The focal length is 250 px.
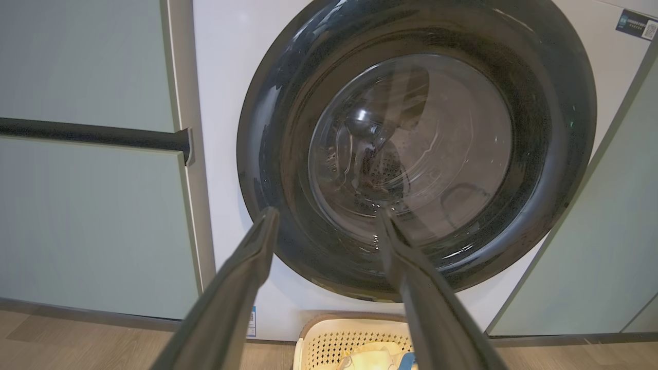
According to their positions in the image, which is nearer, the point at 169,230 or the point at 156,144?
the point at 156,144

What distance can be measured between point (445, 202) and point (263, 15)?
0.374 meters

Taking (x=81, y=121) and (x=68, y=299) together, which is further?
(x=68, y=299)

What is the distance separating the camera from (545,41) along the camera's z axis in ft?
0.902

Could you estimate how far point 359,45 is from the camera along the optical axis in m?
0.287

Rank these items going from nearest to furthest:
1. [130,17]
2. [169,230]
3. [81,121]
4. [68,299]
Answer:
1. [130,17]
2. [81,121]
3. [169,230]
4. [68,299]

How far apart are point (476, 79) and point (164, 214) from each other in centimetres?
49.4

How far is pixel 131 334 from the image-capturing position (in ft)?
1.897

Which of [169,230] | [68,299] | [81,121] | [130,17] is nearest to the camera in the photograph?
[130,17]

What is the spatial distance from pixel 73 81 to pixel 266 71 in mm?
256

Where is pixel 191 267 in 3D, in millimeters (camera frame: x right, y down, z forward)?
(-246, 161, 458)

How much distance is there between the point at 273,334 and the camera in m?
0.553

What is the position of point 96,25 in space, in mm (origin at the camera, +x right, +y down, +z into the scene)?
(-267, -179, 278)

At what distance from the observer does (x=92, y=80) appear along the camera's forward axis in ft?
1.009

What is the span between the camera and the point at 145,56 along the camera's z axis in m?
0.296

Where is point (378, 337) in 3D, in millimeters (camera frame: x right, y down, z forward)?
(105, 327, 521)

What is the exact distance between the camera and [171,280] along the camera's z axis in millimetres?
471

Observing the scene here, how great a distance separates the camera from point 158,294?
1.602 feet

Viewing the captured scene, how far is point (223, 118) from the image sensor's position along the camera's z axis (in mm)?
339

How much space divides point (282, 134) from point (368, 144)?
12.7 cm

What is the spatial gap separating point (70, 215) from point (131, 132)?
0.203 meters

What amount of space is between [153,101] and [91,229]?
0.269m

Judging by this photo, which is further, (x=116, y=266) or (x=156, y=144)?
(x=116, y=266)
